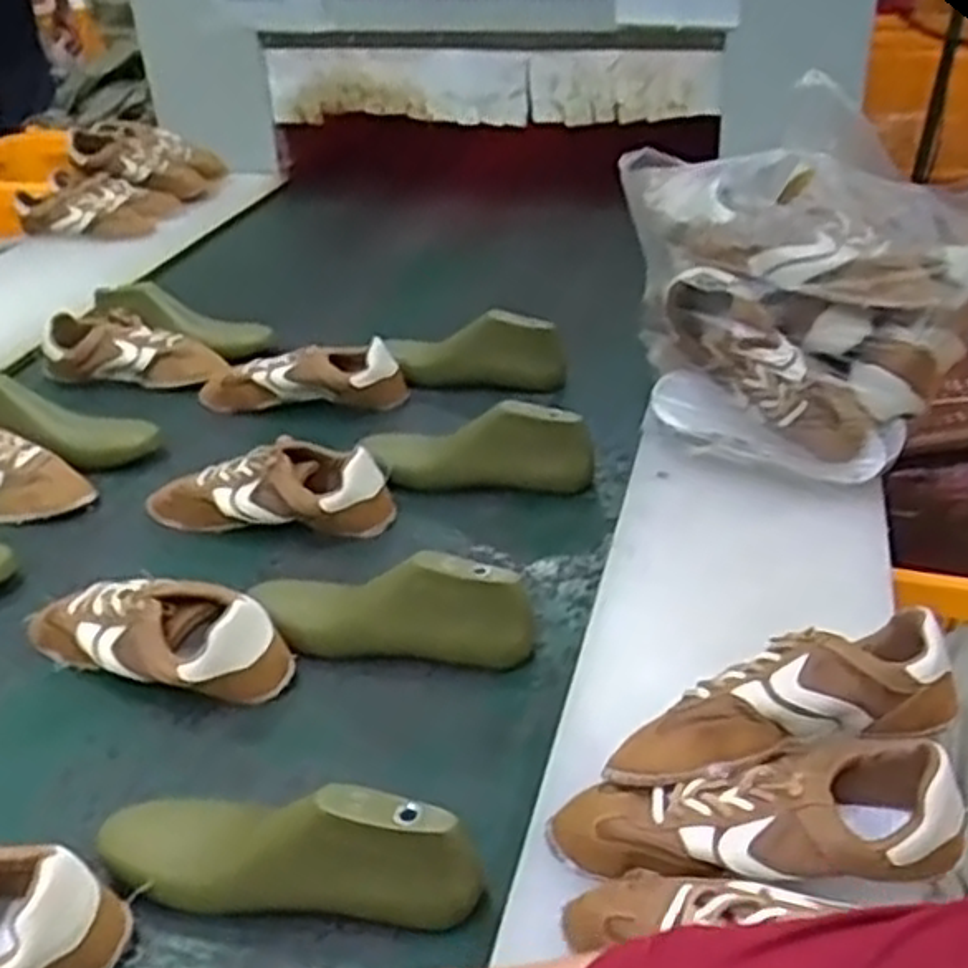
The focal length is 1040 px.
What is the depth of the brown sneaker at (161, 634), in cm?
85.7
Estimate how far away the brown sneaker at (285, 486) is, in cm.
104.9
